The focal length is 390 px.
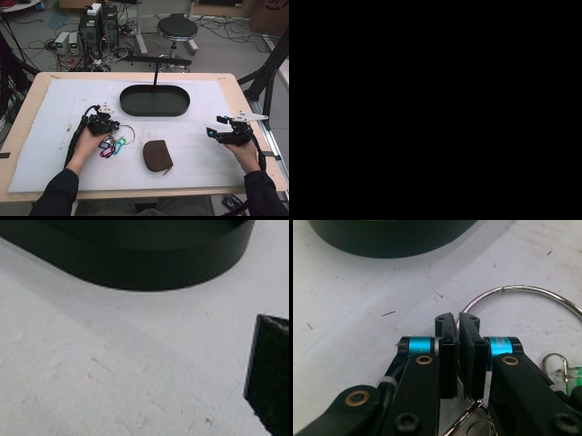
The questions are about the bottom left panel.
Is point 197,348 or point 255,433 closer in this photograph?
point 255,433

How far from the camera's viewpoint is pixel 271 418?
0.108m

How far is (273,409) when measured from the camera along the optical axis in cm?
10.7

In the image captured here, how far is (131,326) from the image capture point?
0.221 m

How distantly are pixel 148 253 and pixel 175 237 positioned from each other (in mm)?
73

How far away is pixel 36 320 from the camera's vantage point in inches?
8.66

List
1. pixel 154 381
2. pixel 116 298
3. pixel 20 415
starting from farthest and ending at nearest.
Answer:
pixel 116 298 > pixel 154 381 > pixel 20 415

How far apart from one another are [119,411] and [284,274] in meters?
0.148

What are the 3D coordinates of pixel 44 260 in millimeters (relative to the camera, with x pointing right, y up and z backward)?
(-68, 46, -262)

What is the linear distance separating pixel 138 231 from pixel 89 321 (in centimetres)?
10.2

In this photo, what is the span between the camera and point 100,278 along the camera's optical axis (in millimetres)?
242

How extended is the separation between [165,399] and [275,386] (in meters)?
0.086

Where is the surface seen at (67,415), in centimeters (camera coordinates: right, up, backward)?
(-3.5, -4.0, -17.5)

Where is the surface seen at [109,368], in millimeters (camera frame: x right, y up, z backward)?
(-18, -21, -197)

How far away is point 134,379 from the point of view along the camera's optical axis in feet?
0.636

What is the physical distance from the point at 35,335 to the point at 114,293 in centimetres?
5.8

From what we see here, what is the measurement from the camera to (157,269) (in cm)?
23.4

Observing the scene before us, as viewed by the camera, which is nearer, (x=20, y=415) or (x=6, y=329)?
(x=20, y=415)

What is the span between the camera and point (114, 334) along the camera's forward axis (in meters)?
0.216

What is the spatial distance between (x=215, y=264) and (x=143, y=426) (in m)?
0.119

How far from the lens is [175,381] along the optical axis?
0.195m

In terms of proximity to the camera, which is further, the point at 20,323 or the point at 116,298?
the point at 116,298

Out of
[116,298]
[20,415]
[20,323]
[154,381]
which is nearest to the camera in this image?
[20,415]
